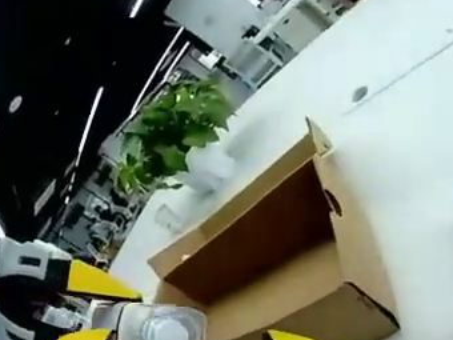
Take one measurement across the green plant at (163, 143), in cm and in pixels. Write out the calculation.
Real size ≈ 37.5 cm
Endpoints: (126, 191), (212, 83)
Size in pixels = √((212 - 126)² + (191 - 83)²) = 138 px
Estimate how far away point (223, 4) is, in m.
4.365
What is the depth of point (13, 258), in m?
0.178
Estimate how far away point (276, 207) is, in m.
0.299
